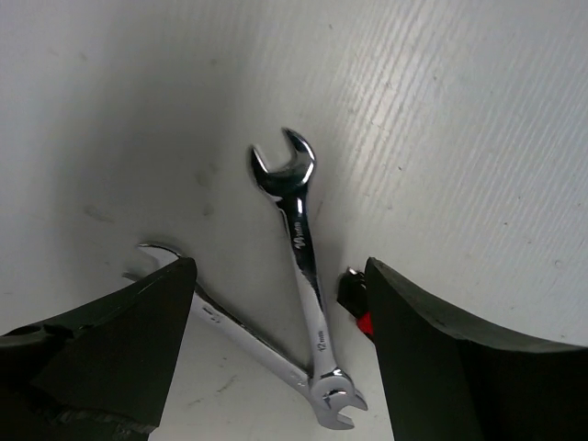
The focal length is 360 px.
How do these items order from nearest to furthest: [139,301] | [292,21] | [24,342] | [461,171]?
[24,342] < [139,301] < [292,21] < [461,171]

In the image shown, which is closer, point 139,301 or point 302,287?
point 139,301

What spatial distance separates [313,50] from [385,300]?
0.105 metres

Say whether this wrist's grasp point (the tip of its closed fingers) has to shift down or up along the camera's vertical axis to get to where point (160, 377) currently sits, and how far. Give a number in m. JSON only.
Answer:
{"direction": "down", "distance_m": 0.031}

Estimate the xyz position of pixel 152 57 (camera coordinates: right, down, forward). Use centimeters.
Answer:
(-5.9, -7.0, 14.9)

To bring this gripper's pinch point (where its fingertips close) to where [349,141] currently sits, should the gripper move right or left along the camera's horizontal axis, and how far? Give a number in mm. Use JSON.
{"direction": "right", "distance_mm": 31}

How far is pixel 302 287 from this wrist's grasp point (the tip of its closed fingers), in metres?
0.036

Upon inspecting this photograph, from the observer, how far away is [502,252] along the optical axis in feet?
0.600

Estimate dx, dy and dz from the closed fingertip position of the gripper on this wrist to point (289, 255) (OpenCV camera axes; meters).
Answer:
(0.004, -0.002, 0.030)

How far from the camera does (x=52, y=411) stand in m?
0.065

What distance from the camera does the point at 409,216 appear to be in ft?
0.574

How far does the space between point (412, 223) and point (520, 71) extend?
0.081m

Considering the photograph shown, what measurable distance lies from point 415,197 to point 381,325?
0.243 ft

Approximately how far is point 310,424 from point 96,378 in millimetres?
171

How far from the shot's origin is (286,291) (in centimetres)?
18.5

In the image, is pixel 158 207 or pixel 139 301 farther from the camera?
pixel 158 207

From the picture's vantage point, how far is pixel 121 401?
87mm

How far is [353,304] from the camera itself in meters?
0.184

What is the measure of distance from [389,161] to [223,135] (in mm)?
76

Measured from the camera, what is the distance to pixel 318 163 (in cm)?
16.5

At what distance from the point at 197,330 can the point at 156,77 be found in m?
0.125

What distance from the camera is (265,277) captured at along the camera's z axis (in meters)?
0.183

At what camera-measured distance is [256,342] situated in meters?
0.192

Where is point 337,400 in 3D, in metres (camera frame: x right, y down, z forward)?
(0.024, 0.098, 0.201)

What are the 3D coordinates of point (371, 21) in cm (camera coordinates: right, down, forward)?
(3.2, -8.4, 14.7)

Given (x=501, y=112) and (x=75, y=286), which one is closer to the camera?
(x=501, y=112)

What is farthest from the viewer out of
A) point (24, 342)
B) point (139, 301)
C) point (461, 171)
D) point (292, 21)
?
point (461, 171)
